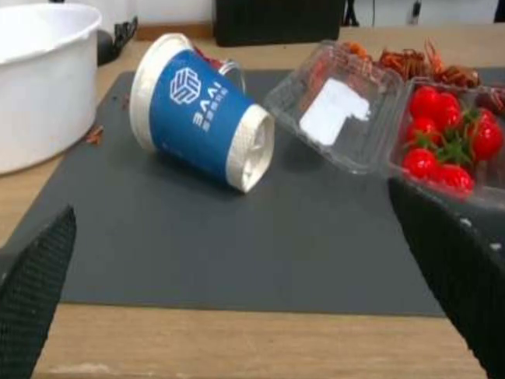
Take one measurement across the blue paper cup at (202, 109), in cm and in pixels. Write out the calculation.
Physical size ≈ 13.2 cm
Endpoints: (134, 79), (274, 142)
Apparent size = √((274 − 134)² + (142 − 79)²) = 154 px
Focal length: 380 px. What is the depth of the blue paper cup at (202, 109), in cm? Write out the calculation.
Distance from the camera = focal length × physical size / apparent size = 380 × 13.2 / 154 = 32.6 cm
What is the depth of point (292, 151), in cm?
38.4
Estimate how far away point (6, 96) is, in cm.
33.7
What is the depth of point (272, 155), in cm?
38.0
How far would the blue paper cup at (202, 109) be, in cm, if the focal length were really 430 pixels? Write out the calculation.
Distance from the camera = focal length × physical size / apparent size = 430 × 13.2 / 154 = 36.9 cm
